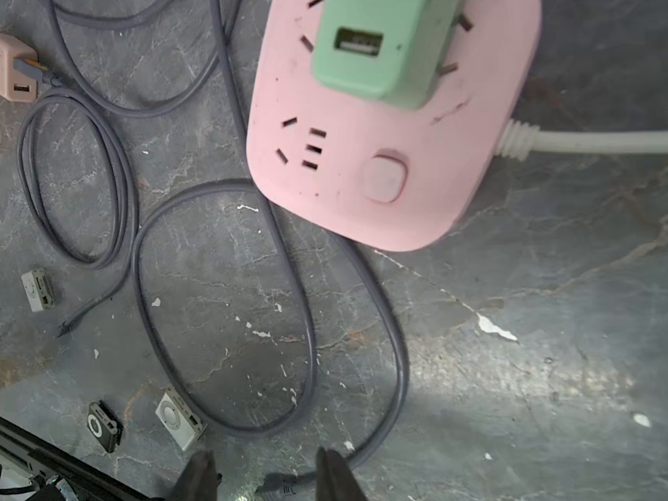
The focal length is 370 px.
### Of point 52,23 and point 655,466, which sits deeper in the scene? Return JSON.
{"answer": "point 52,23"}

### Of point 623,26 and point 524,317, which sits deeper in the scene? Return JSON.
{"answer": "point 524,317"}

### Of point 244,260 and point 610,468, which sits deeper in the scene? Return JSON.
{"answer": "point 244,260"}

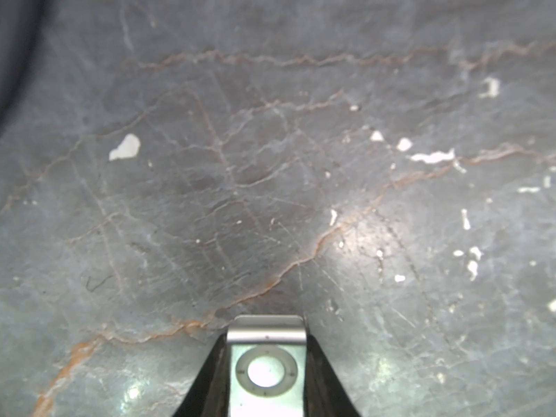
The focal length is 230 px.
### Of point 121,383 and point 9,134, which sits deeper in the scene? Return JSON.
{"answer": "point 121,383"}

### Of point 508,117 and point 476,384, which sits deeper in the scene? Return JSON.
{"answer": "point 476,384"}

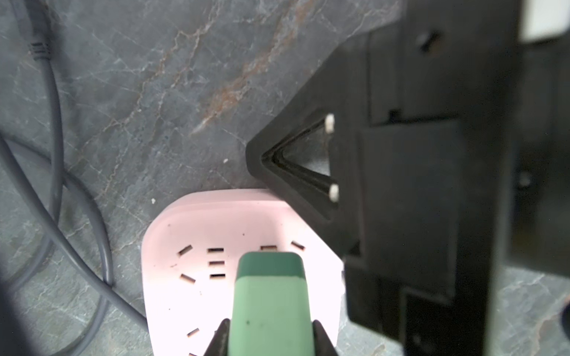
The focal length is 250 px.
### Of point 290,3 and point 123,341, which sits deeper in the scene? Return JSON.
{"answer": "point 123,341"}

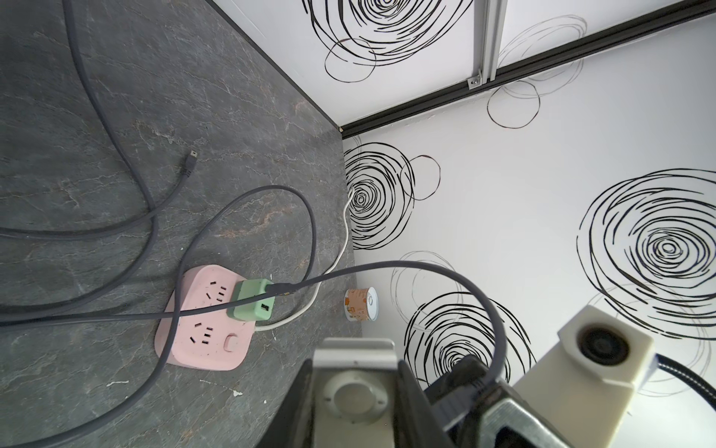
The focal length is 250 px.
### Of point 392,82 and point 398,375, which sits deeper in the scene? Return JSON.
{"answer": "point 392,82"}

